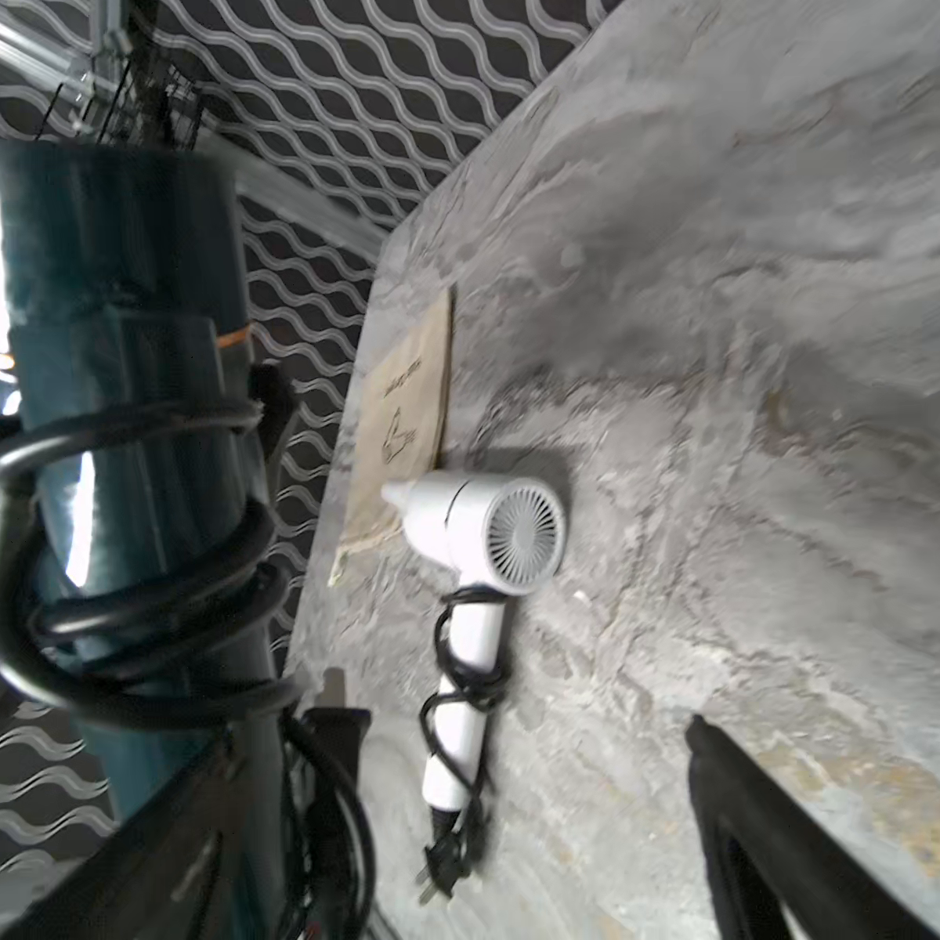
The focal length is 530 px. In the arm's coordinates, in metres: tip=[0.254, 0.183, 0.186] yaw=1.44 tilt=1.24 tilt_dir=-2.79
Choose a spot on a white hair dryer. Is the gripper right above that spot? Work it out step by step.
White hair dryer: pixel (501, 530)
Where the gripper would land: (876, 777)
Gap right in the picture ≈ -0.141 m
Gap up in the picture ≈ 0.123 m
Picture right, in the arm's axes = (cos(yaw), sin(yaw)) = (cos(1.44), sin(1.44)) = (0.130, 0.991)
Picture up, in the arm's axes = (-sin(yaw), cos(yaw)) = (-0.991, 0.130)
Move = gap right * picture right + gap up * picture up = -0.141 * (0.130, 0.991) + 0.123 * (-0.991, 0.130) = (-0.140, -0.124) m
Target = tip + move = (0.254, 0.183) + (-0.140, -0.124) = (0.114, 0.059) m
Length of the move = sqrt((-0.140)^2 + (-0.124)^2) = 0.187 m
Lined up (within 0.02 m)? 0.187 >= 0.02, so no
